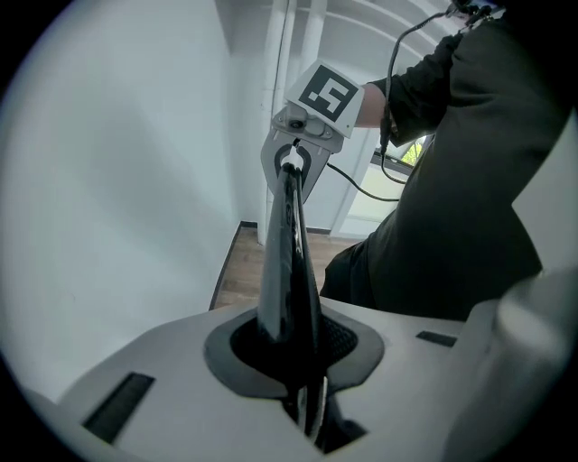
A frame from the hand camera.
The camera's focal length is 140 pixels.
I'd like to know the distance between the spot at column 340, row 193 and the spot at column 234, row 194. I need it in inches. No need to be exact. Approx. 40 in
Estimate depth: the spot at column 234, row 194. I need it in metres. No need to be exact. Approx. 1.19 m
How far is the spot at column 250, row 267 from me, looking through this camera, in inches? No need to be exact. Approx. 46 in
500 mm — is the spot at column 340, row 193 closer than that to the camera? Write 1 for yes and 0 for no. 0
